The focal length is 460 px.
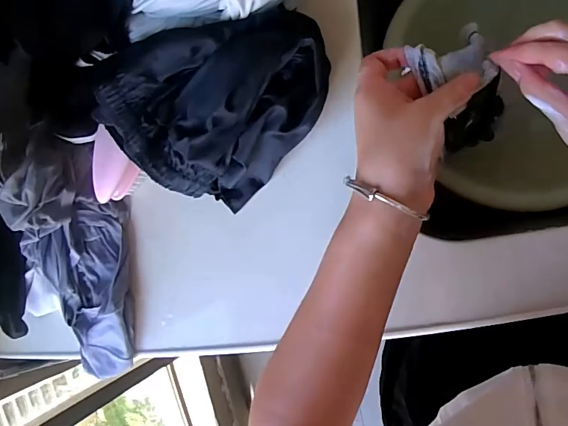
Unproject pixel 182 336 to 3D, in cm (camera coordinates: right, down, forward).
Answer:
(-11.4, 12.4, 47.0)

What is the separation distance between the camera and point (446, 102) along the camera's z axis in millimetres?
275

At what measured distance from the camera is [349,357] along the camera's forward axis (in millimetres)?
294

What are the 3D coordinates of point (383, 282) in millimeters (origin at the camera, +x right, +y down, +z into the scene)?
(63, 44, 285)

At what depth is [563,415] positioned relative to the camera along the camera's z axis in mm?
229

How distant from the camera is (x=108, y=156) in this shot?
434mm

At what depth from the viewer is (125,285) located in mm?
478

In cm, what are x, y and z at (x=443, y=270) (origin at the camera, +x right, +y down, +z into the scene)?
(13.9, 5.1, 38.3)

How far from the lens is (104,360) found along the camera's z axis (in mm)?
485

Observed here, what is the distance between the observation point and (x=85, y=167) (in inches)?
18.47

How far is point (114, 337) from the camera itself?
0.468 metres

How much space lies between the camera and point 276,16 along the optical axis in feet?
1.218
